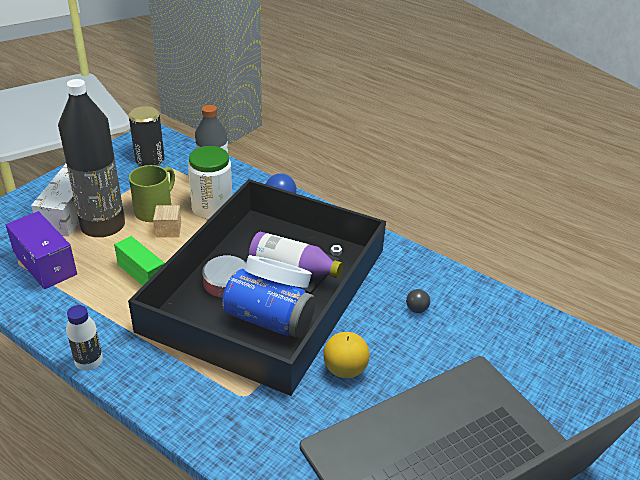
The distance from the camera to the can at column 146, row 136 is 5.1 feet.
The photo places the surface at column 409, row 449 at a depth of 3.4 feet.
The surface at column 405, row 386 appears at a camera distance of 3.8 feet.
